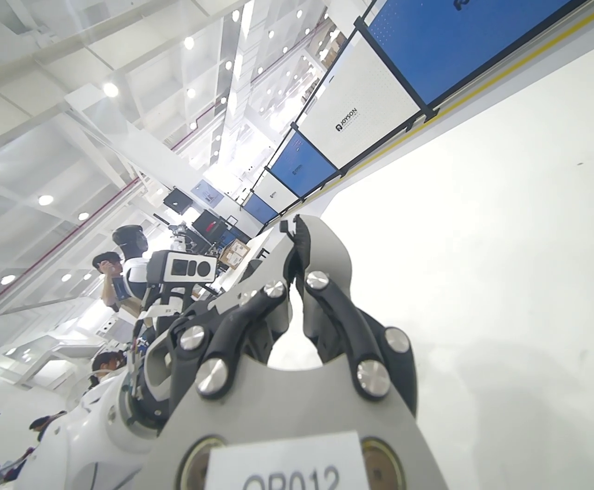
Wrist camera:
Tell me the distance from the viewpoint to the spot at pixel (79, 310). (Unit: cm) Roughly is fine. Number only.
415

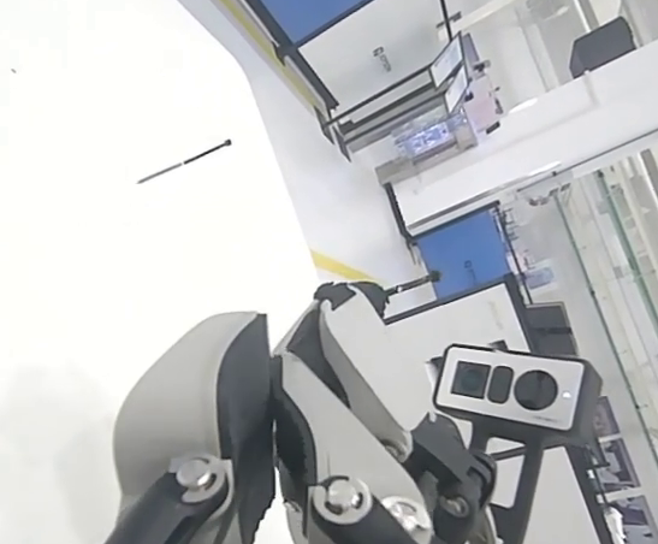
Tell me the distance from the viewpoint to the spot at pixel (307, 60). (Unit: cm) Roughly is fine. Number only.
286

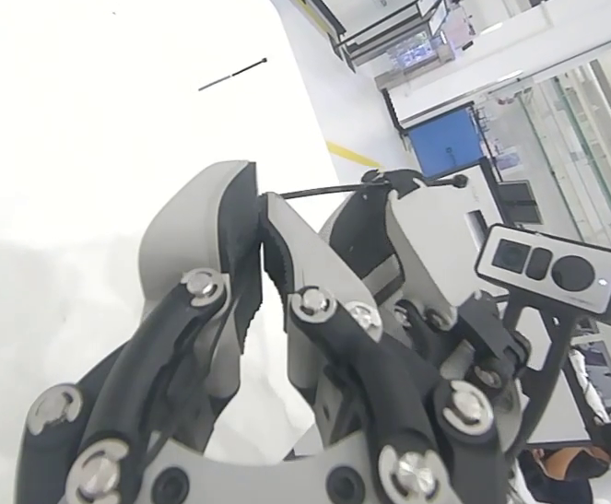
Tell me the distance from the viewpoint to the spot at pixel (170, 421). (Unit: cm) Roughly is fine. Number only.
8

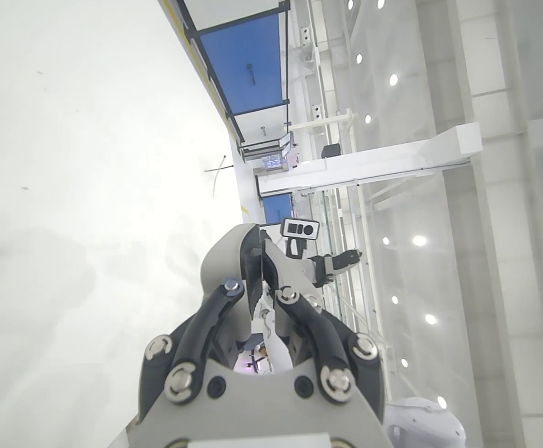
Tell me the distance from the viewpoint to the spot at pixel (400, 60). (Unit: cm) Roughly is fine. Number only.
359

